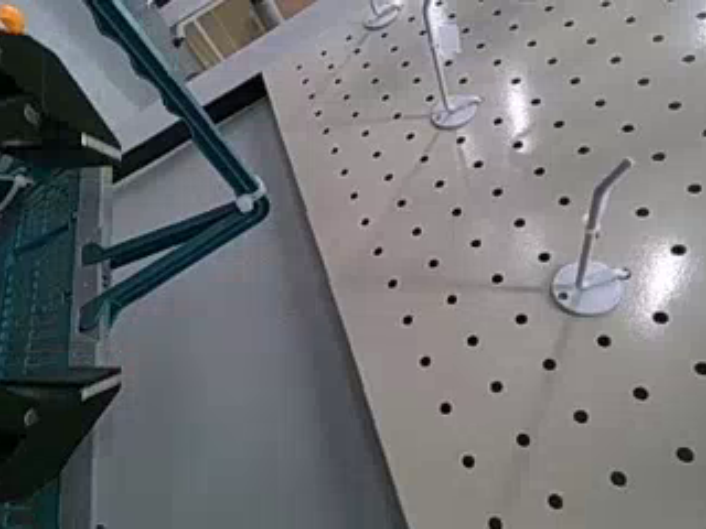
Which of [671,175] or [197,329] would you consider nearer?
[671,175]

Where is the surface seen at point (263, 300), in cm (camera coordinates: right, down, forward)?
(-7.4, 3.0, 38.8)

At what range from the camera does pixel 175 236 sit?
0.27 metres

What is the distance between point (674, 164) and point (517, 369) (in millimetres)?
152

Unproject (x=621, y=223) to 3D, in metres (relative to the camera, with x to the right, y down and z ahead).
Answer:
(0.150, -0.023, 0.276)

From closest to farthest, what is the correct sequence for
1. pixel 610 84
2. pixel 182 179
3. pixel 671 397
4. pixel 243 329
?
pixel 671 397, pixel 610 84, pixel 243 329, pixel 182 179

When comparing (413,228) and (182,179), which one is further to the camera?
(182,179)

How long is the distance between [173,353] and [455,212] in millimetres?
257

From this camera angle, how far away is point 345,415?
0.31m

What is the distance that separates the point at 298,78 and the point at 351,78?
0.07 metres

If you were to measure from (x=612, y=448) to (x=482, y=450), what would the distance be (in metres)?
0.06

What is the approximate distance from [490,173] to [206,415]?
0.27 meters

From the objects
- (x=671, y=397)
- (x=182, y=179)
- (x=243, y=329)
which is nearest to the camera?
(x=671, y=397)

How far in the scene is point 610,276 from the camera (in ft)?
0.85

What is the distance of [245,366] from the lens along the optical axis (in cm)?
36.1

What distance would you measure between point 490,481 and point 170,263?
0.20m

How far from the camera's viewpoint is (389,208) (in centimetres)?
34.4

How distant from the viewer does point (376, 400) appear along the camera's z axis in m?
0.27

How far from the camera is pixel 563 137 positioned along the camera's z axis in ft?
1.05

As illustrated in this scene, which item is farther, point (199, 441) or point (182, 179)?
point (182, 179)

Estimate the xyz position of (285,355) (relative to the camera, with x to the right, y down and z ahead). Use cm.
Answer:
(-5.1, 6.8, 35.3)

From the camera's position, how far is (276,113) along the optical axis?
459 millimetres

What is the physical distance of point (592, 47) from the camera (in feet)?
1.16
